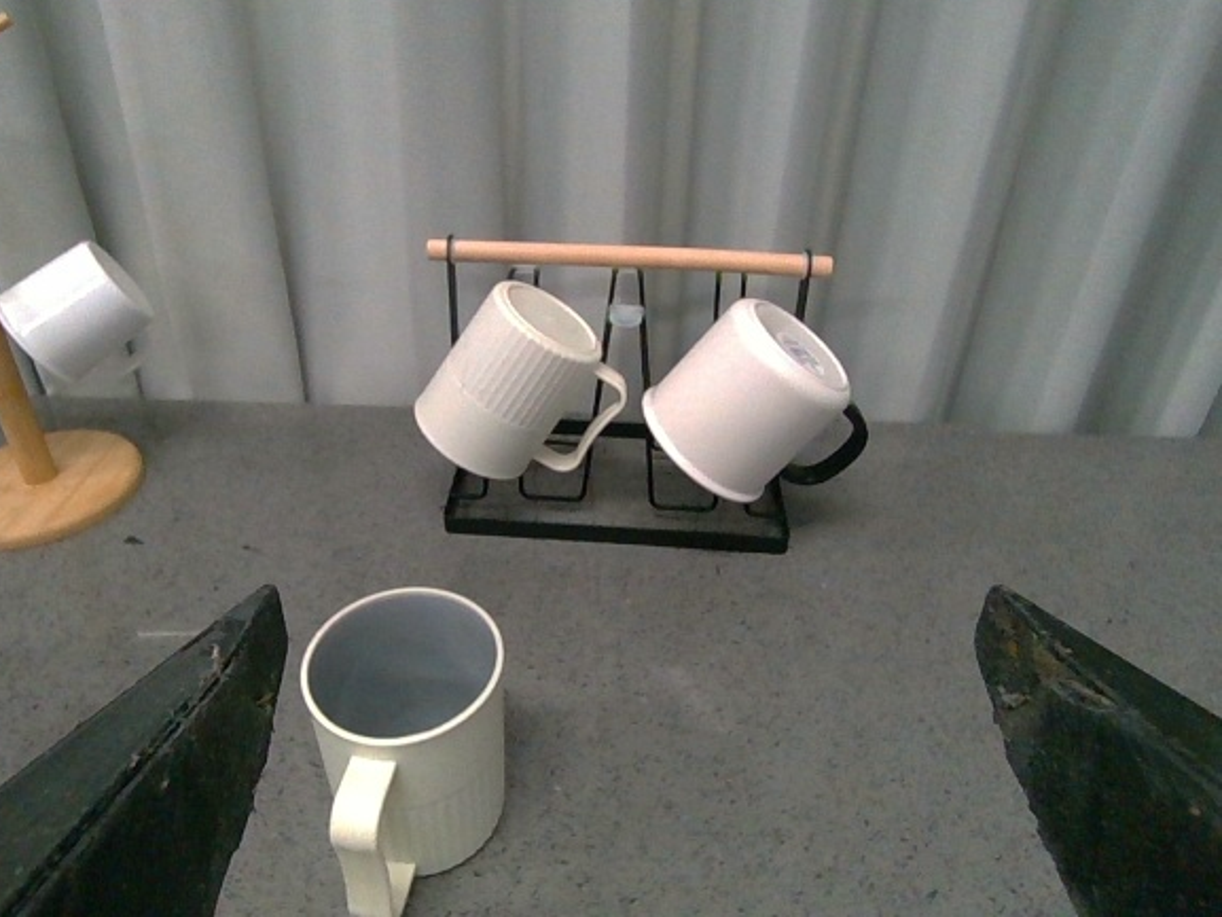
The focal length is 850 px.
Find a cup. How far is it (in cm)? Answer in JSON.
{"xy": [401, 674], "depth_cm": 40.1}
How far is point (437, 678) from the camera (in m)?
0.405
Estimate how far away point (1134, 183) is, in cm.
57.6
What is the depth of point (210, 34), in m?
0.552
